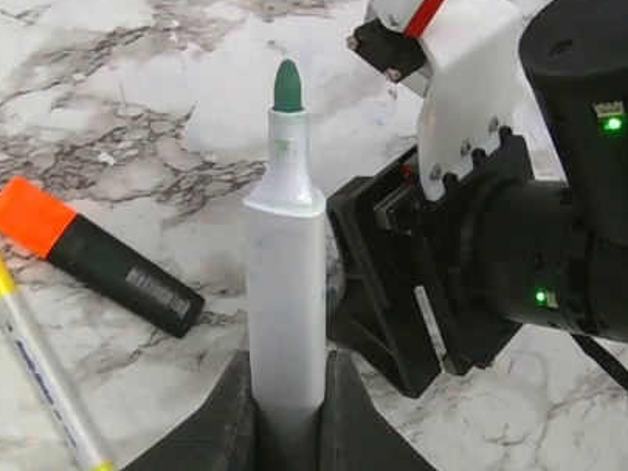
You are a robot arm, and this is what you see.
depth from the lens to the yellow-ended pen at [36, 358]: 297 mm
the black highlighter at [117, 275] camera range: 315 mm
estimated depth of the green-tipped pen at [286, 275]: 101 mm
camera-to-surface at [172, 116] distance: 370 mm
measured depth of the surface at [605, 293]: 215 mm
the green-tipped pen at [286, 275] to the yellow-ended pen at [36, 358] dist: 235 mm
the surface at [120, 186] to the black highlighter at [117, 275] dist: 53 mm
